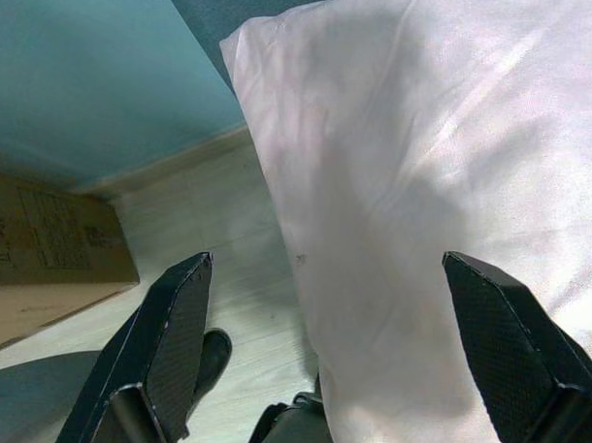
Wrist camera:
How far back from the lens is the point at (439, 196)?
(a) 239mm
(b) 152mm
(b)
what is distance of the floor at pixel (215, 229) to the camera
(a) 743mm
(b) 353mm
(a)
Distance of the point at (310, 5) relative to the floor at pixel (215, 229)?
(a) 347mm
(b) 217mm
(c) 885mm
(d) 554mm
(d)
Is the separation between the point at (106, 184) and the camera under 2000mm?
(a) Yes
(b) No
(a)
